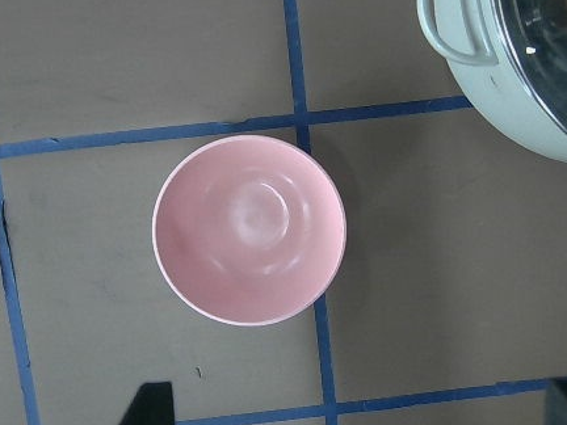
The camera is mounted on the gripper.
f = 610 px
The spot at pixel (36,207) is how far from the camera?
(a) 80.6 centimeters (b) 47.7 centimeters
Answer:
(b) 47.7 centimeters
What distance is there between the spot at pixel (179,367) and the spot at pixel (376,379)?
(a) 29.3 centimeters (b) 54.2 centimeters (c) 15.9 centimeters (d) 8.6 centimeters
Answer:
(c) 15.9 centimeters
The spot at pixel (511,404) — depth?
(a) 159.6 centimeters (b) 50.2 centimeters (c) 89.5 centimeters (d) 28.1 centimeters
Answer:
(b) 50.2 centimeters
